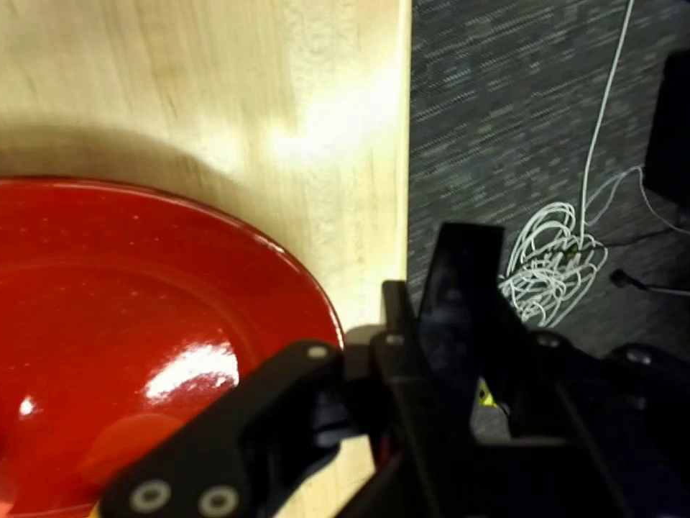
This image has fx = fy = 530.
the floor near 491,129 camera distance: 58.2 inches
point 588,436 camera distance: 3.4 inches
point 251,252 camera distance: 8.4 inches
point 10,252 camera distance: 7.4 inches
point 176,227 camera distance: 7.8 inches
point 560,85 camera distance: 58.7 inches
